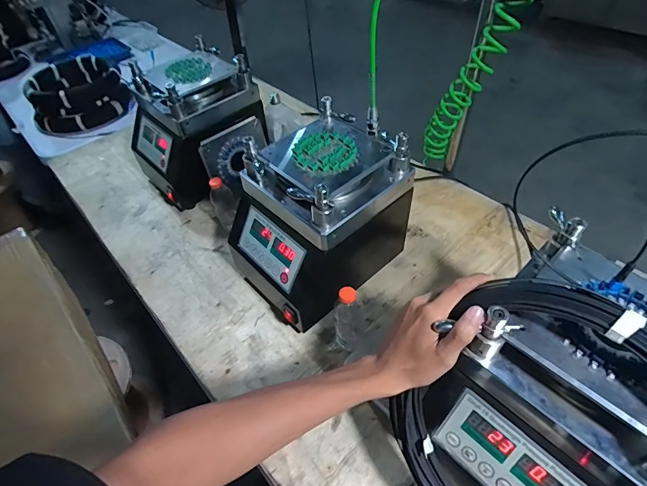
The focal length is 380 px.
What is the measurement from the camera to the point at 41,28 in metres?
2.054

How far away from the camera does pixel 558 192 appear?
91.91 inches

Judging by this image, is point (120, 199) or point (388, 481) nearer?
point (388, 481)

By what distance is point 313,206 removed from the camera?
0.544 metres

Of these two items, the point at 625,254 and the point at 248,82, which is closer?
the point at 248,82

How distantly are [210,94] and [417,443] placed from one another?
793 mm

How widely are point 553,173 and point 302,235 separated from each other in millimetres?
2274

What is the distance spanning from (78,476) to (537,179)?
102.88 inches

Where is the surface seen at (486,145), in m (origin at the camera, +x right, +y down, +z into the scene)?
(0.978, -0.586, 2.289)

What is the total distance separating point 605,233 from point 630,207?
186 mm

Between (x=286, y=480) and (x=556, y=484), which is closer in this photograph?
(x=556, y=484)

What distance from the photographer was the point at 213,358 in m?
0.689

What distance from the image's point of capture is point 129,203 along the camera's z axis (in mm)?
995

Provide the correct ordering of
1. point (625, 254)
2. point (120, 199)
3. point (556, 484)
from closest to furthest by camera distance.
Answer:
point (556, 484), point (120, 199), point (625, 254)

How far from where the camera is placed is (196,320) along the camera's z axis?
740mm

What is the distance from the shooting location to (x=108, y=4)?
2179 mm

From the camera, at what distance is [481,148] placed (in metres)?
2.295

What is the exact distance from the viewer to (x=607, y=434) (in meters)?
0.364

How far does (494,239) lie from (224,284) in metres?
0.591

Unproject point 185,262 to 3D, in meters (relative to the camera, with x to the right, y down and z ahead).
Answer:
(-0.311, 0.043, 0.847)

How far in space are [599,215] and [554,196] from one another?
0.843 ft

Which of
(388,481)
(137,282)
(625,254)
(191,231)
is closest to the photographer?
(388,481)

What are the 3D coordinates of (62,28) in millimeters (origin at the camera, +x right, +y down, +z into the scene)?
(-1485, -1219, 2135)
